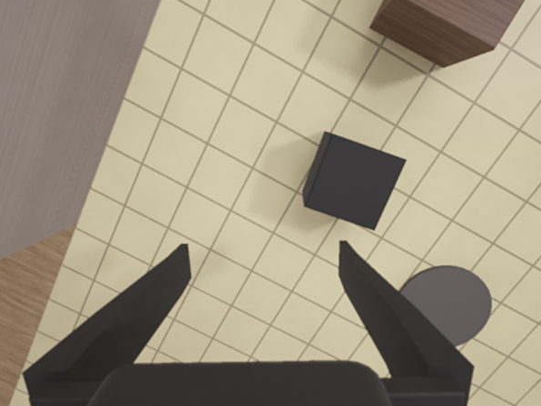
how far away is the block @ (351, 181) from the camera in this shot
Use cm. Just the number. 20.9
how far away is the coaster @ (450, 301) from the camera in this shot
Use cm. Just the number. 27.7
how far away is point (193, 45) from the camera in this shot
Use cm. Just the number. 24.4
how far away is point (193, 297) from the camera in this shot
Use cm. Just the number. 30.0
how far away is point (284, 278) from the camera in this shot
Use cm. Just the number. 28.8
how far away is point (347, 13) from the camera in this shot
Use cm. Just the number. 23.1
